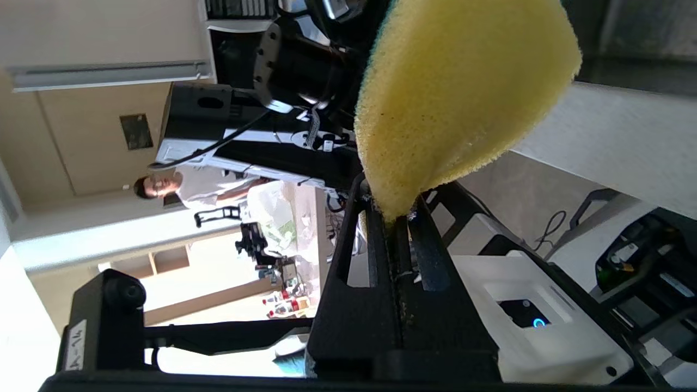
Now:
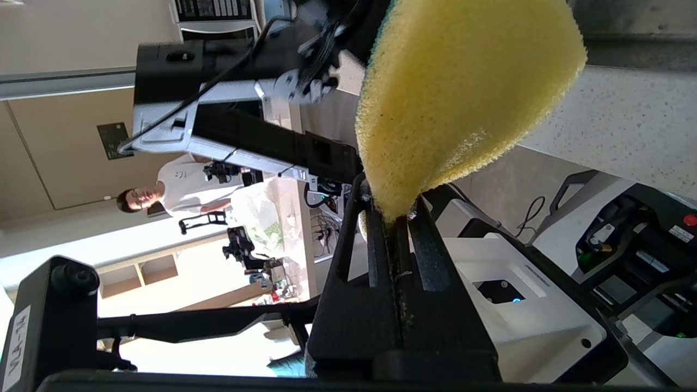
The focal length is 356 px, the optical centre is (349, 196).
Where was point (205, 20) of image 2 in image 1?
[233, 19]
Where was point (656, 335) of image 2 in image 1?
[677, 361]
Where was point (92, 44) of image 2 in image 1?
[122, 38]
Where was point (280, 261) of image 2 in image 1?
[292, 259]
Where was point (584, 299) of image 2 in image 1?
[608, 323]
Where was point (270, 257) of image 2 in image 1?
[282, 255]
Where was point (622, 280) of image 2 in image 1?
[643, 302]
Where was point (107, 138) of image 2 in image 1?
[128, 129]
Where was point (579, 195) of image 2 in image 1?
[601, 212]
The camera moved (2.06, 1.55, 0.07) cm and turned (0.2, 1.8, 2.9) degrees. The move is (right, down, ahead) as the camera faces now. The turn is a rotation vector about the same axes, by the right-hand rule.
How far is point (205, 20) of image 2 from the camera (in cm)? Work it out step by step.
Same point in image 1: (233, 19)
Lens distortion: small
Corrected for the turn = (233, 19) rotated by (-0.2, -1.8, -2.9) degrees = (212, 25)
Shift in x = 212 - 205 = 7 px, too small to triangulate
Depth by eye ≈ 118.3 cm
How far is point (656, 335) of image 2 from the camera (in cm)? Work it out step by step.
Same point in image 1: (677, 361)
Lens distortion: small
Corrected for the turn = (677, 361) rotated by (-0.2, -1.8, -2.9) degrees = (665, 342)
Shift in x = 665 - 656 = 9 px, too small to triangulate
Depth by eye ≈ 96.8 cm
